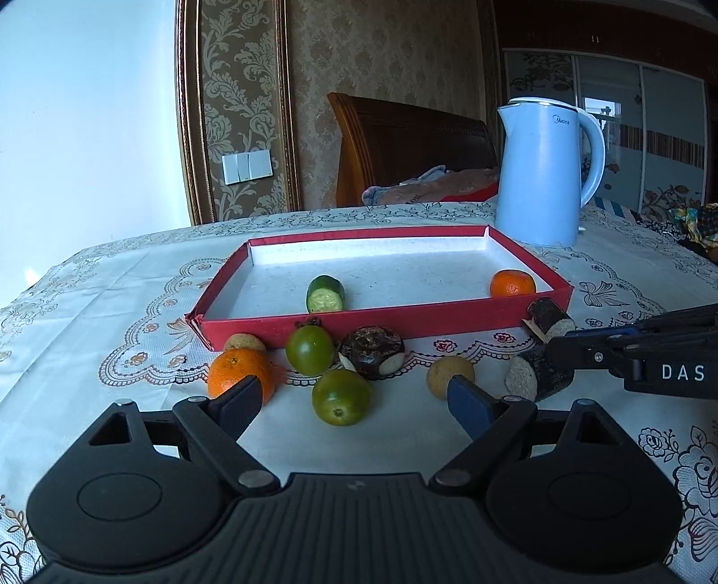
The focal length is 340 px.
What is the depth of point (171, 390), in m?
0.21
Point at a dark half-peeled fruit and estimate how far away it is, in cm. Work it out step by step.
Pixel: (372, 351)
Edge pixels: (339, 356), (405, 351)
Span in the image = sqrt((405 - 339)**2 + (356 - 351)**2) = 66 px
Physical span ~ 4.5 cm
Depth = focal length * physical span / span in the image = 340 * 4.5 / 66 = 23.2 cm
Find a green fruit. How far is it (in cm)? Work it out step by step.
Pixel: (341, 396)
Edge pixels: (319, 380), (364, 417)
Span in the image = sqrt((364 - 319)**2 + (417 - 380)**2) = 58 px
Physical span ~ 3.3 cm
Depth = focal length * physical span / span in the image = 340 * 3.3 / 58 = 19.3 cm
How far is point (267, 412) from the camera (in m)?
0.20
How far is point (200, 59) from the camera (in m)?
0.70
